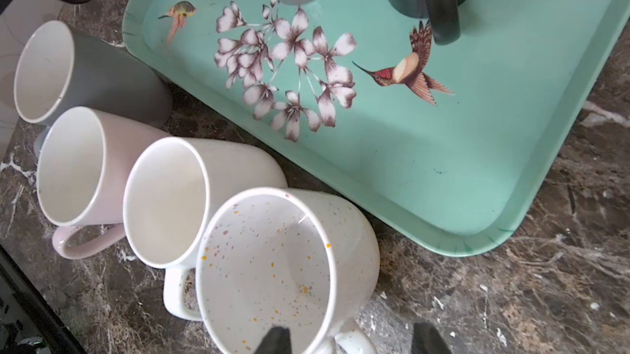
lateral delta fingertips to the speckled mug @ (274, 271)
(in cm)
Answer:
left by 5.7
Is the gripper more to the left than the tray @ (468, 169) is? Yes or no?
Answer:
Yes
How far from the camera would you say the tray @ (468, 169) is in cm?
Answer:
22.8
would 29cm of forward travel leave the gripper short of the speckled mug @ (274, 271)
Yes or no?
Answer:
No
